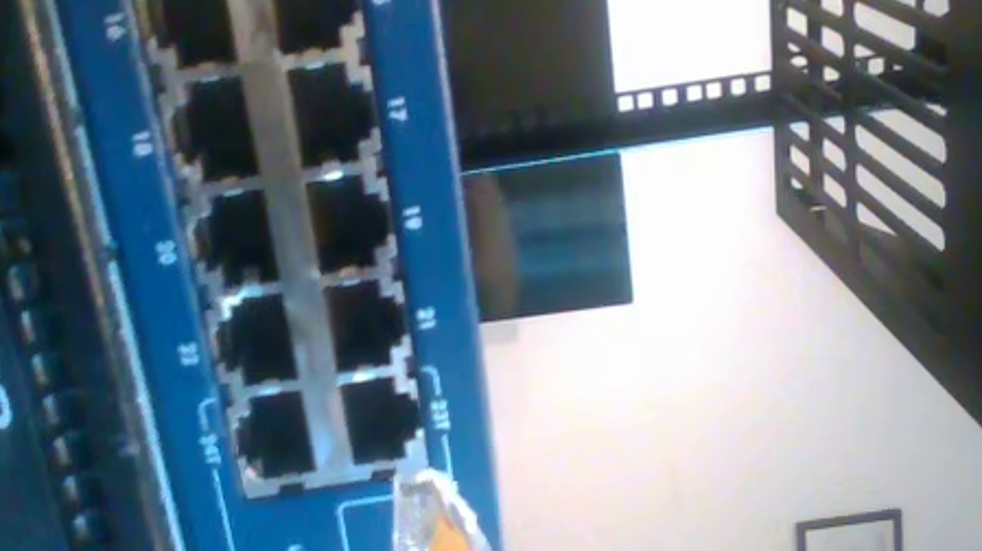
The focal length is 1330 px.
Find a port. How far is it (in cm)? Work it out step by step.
Location: (368, 320)
Opposite edges: (361, 284), (375, 364)
Size in the image = √((375 - 361)² + (364 - 284)²) = 81 px
Actual size ≈ 1.1 cm
Distance from the camera = focal length × actual size / size in the image = 1330 × 1.1 / 81 = 18.1 cm
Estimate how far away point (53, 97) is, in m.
0.152
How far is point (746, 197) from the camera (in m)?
3.029
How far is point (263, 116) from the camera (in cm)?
16.4
